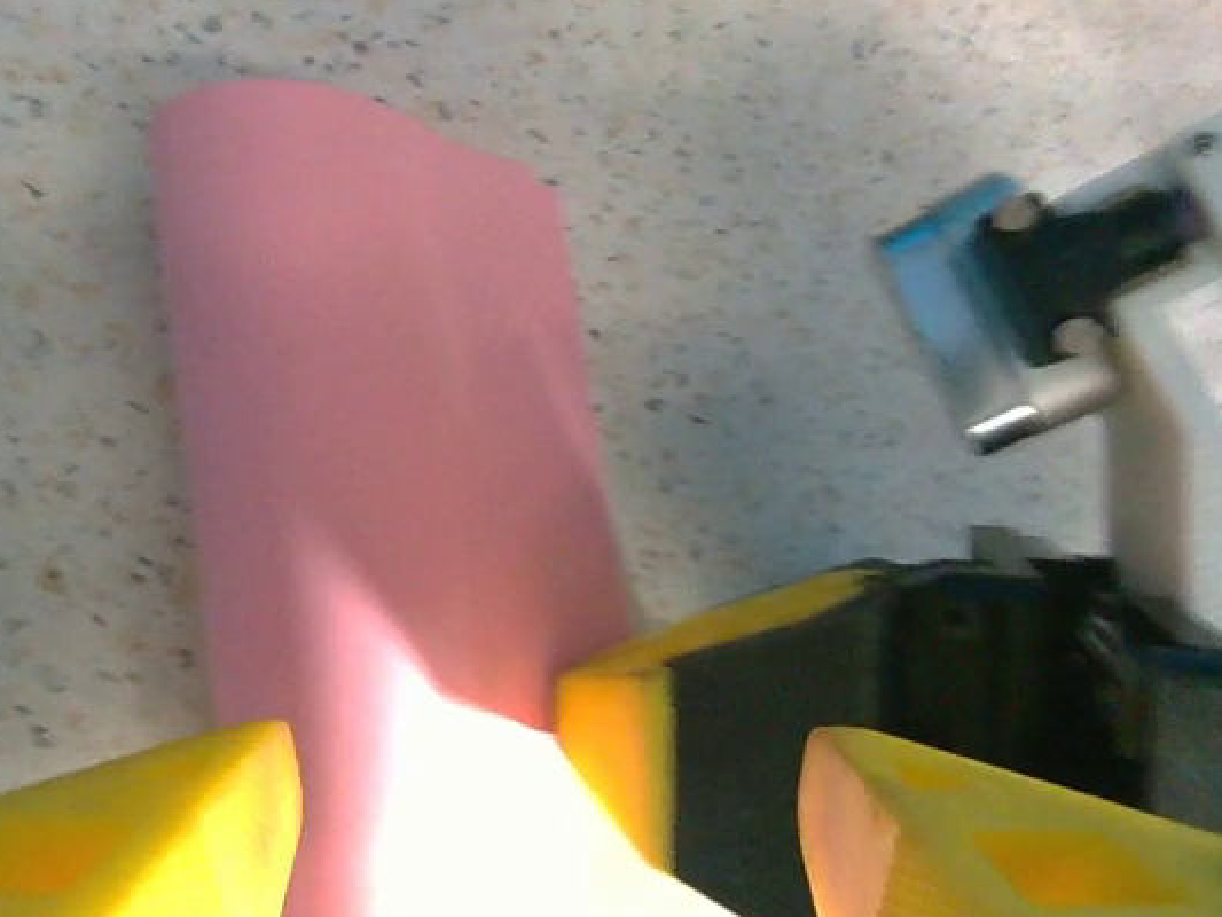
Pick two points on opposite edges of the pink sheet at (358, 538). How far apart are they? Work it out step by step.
Actual span ≈ 8.2 cm
Edge pixels: (201, 557), (606, 509)
Span in the image = √((606 - 201)² + (557 - 509)²) = 408 px
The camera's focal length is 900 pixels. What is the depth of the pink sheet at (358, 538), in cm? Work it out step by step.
Distance from the camera = focal length × actual span / span in the image = 900 × 8.2 / 408 = 18.1 cm
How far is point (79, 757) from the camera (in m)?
0.144
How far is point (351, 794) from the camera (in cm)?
15.6
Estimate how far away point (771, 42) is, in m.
0.235
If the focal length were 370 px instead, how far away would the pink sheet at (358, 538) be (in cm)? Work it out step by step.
Distance from the camera = focal length × actual span / span in the image = 370 × 8.2 / 408 = 7.4 cm
